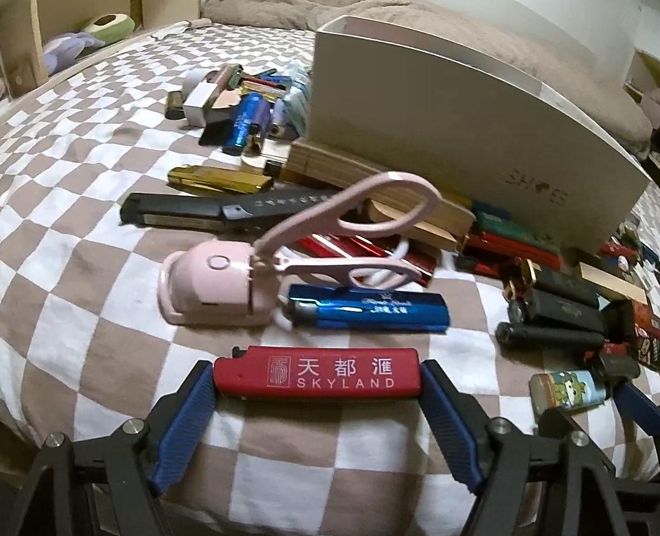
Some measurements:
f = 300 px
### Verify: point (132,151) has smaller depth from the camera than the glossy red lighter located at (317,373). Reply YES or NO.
NO

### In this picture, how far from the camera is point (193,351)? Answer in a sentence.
I'd estimate 116 mm.

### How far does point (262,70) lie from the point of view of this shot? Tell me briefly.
Roughly 413 mm from the viewpoint.

